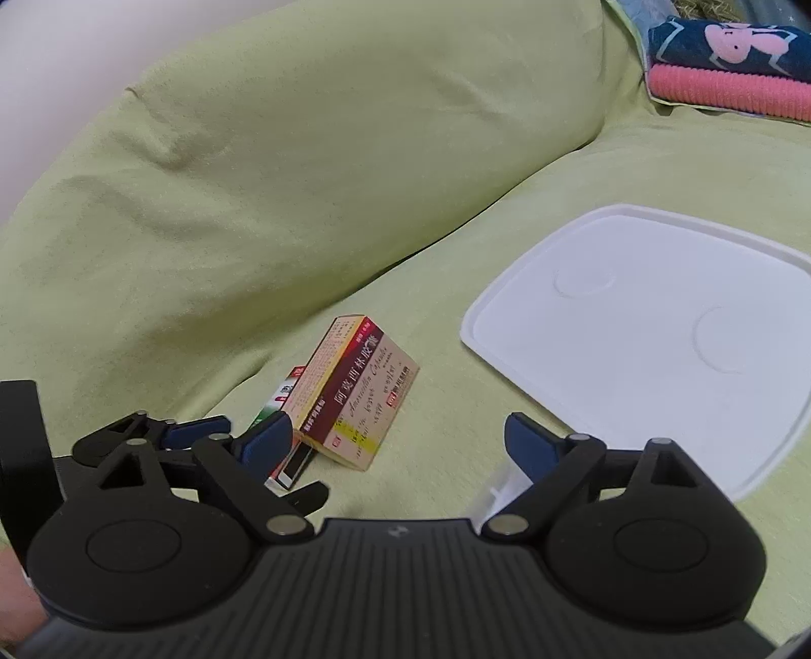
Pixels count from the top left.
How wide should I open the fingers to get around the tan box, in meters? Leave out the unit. 0.077
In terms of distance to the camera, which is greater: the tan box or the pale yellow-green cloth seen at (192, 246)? pale yellow-green cloth
